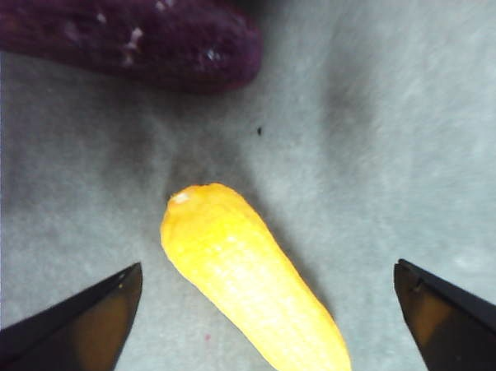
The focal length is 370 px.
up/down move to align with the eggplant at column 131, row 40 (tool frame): Up by 78 mm.
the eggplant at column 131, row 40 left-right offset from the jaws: Left by 51 mm.
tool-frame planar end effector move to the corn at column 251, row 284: Left by 8 mm and down by 17 mm.
